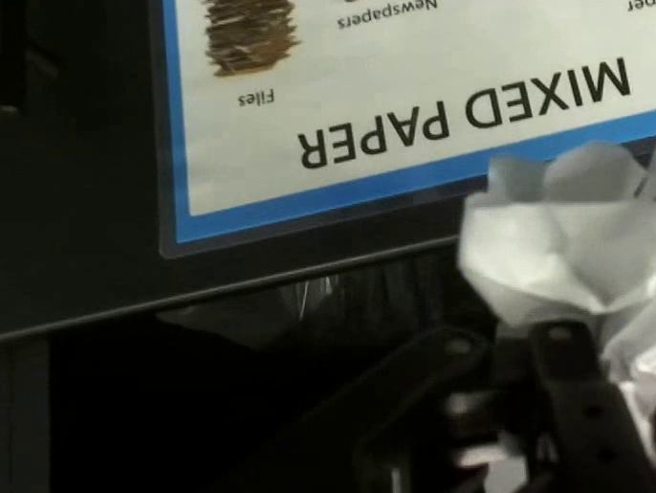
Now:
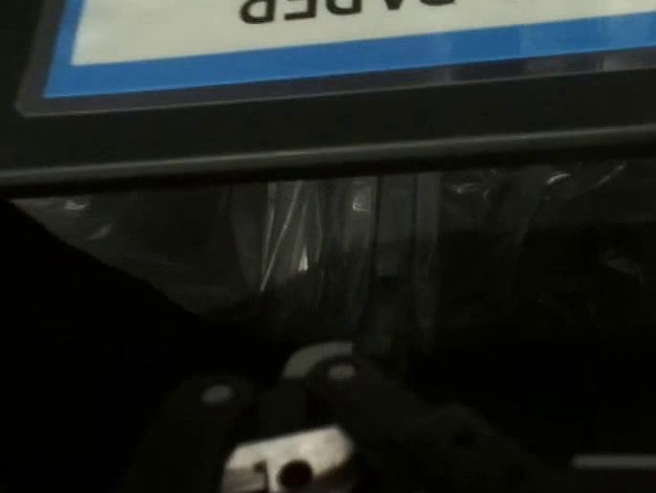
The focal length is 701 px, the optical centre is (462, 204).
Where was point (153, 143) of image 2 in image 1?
[263, 264]
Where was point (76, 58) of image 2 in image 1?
[192, 211]
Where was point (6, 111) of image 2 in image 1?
[153, 257]
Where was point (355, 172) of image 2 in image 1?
[396, 259]
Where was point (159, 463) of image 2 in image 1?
on the gripper
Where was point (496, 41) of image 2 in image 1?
[483, 160]
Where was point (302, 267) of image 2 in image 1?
[327, 291]
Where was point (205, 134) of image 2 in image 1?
[298, 253]
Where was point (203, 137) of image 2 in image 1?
[297, 255]
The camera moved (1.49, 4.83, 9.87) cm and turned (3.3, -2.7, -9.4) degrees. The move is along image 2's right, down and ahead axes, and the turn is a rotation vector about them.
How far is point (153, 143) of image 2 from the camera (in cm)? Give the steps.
In image 1: (263, 264)
Lens distortion: small
Corrected for the turn = (263, 264) rotated by (-3.3, 2.7, 9.4) degrees = (287, 273)
Shift in x = 287 - 153 = 134 px
Pixels from centre = 287 - 462 = -175 px
Depth = (focal length * move right - pixels from centre * move ahead) / shift = (701 * 1.49 - (-175) * 9.87) / 134 = (1044.49 - (-1727.25)) / 134 = 2771.74 / 134 = 20.7 cm
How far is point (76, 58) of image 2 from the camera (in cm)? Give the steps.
In image 1: (192, 211)
Lens distortion: small
Corrected for the turn = (192, 211) rotated by (-3.3, 2.7, 9.4) degrees = (228, 210)
Shift in x = 228 - 76 = 152 px
Pixels from centre = 228 - 462 = -234 px
Depth = (focal length * move right - pixels from centre * move ahead) / shift = (701 * 1.49 - (-234) * 9.87) / 152 = (1044.49 - (-2309.58)) / 152 = 3354.07 / 152 = 22.1 cm
